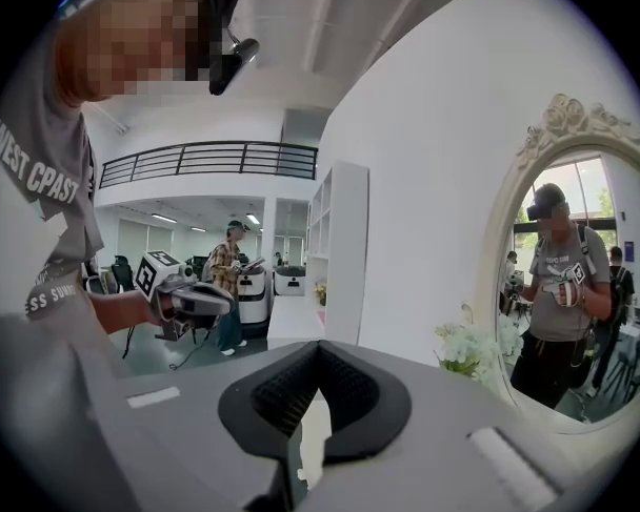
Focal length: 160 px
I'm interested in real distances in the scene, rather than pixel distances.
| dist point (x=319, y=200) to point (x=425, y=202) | 3.5 feet |
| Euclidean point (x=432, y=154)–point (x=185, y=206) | 15.3 feet |
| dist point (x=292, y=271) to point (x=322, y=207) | 4.1 feet |
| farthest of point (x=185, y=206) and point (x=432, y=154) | point (x=185, y=206) |
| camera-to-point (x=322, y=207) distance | 3.9 feet |
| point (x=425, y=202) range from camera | 1.7 feet |
